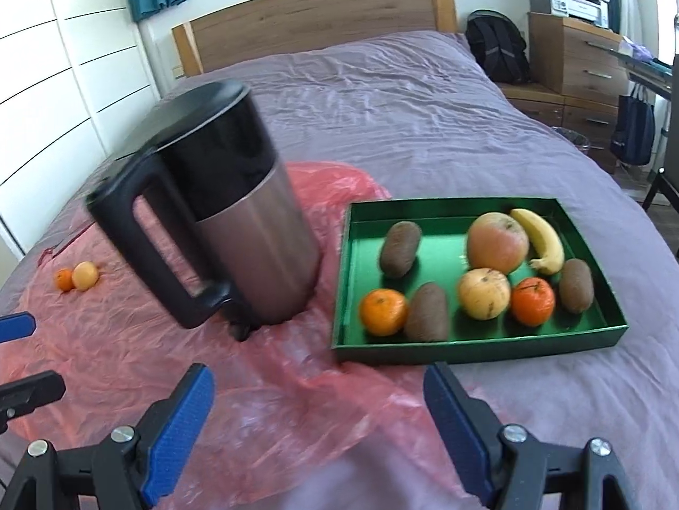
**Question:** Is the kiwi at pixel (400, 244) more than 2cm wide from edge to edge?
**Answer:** Yes.

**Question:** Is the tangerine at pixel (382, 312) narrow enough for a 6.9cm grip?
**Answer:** Yes.

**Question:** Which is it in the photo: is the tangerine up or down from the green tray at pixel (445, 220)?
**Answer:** Down.

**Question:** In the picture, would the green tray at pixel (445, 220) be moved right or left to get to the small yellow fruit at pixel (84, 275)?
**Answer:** Left.

